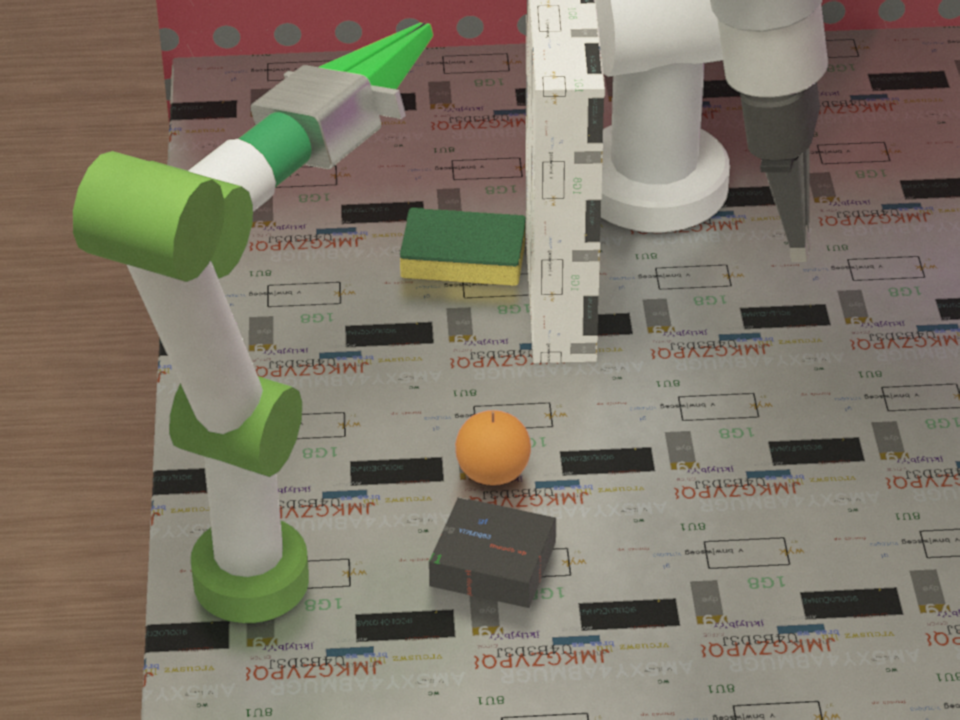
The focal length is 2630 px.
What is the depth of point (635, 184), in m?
2.36
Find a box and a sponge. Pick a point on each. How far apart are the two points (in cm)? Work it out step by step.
Box: at (563, 177), depth ~ 210.1 cm
Sponge: at (463, 246), depth ~ 230.6 cm
Difference in the image plane ~ 9.3 cm
Depth difference = 230.6 - 210.1 = 20.5 cm
Distance = sqrt(difference in the image plane**2 + depth difference**2) = sqrt(9.3**2 + 20.5**2) = 22.5 cm
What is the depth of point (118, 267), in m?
3.71
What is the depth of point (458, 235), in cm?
231.8
